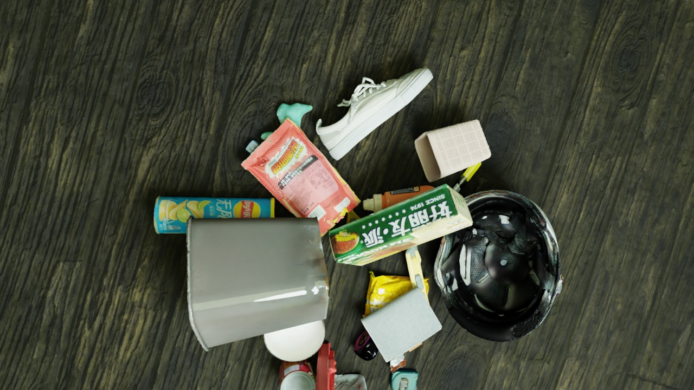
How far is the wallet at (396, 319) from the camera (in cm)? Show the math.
Edges: (373, 341), (431, 307)
Actual size across the view ≈ 13.0 cm
Size in pixels = √((431 - 373)² + (341 - 307)²) = 67 px
Focal length ≈ 500 px
Distance from the camera = focal length · actual size / size in pixels = 500 · 13.0 / 67 = 97.0 cm
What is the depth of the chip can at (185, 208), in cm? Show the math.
Edges: (154, 215), (274, 215)
Actual size across the view ≈ 22.3 cm
Size in pixels = 274 - 154 = 120 px
Distance from the camera = focal length · actual size / size in pixels = 500 · 22.3 / 120 = 92.9 cm
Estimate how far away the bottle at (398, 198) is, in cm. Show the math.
Edges: (364, 209), (427, 185)
Actual size across the view ≈ 13.2 cm
Size in pixels = √((427 - 364)² + (209 - 185)²) = 67 px
Distance from the camera = focal length · actual size / size in pixels = 500 · 13.2 / 67 = 98.5 cm
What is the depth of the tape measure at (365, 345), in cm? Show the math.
Edges: (358, 335), (372, 359)
Actual size across the view ≈ 5.5 cm
Size in pixels = √((372 - 358)² + (359 - 335)²) = 28 px
Distance from the camera = focal length · actual size / size in pixels = 500 · 5.5 / 28 = 98.2 cm
